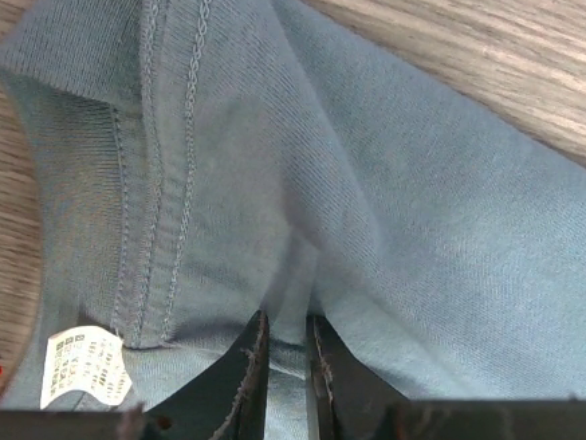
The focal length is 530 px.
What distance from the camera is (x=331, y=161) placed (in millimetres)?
131

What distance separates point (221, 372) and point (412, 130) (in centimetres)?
7.3

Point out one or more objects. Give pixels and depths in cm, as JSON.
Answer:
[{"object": "small printed label", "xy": [87, 366], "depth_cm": 15.4}]

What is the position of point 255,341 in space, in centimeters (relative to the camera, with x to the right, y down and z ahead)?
(-0.9, 2.8, 11.9)

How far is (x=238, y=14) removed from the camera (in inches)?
4.51

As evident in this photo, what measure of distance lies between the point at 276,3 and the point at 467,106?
49mm

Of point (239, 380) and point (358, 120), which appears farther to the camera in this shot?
point (358, 120)

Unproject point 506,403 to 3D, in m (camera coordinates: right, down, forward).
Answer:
(0.014, 0.012, 0.033)

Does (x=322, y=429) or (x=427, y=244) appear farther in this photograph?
(x=427, y=244)

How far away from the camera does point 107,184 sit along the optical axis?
0.136m

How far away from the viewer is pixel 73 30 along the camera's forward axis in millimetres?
117

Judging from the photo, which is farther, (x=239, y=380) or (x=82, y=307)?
(x=82, y=307)

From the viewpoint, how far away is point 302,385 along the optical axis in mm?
164

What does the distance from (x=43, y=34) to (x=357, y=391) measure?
97 millimetres

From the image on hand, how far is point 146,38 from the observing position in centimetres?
11.6

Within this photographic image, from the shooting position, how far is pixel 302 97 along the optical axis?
124 millimetres

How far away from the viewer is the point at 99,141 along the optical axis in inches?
5.20

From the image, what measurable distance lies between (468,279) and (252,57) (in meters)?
0.085
